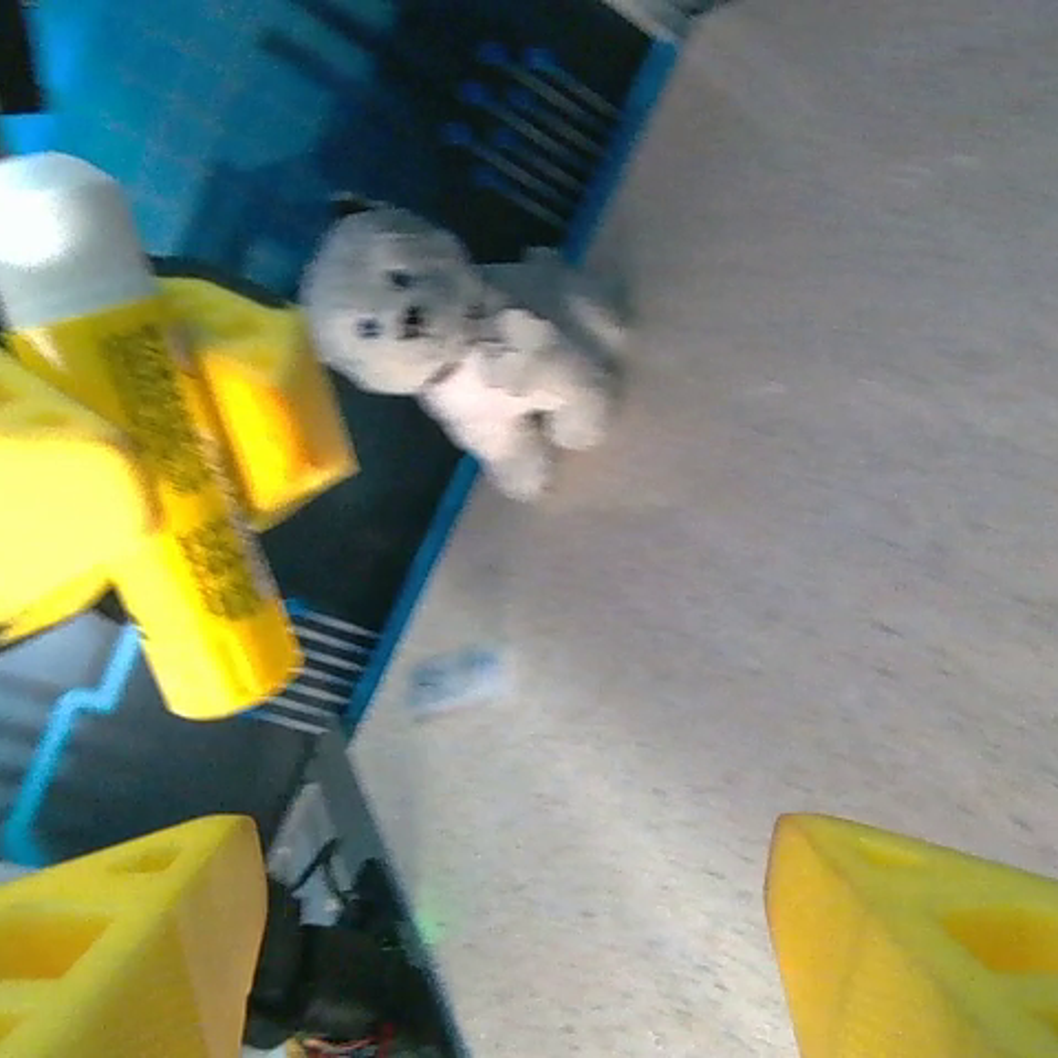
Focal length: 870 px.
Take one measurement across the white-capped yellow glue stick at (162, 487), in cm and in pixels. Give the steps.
Real size ≈ 9.4 cm
Endpoints: (16, 156), (257, 702)
Size in the image = √((257 - 16)² + (702 - 156)²) = 597 px
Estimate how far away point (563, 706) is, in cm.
52.6
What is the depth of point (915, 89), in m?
0.452
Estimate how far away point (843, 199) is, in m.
0.471
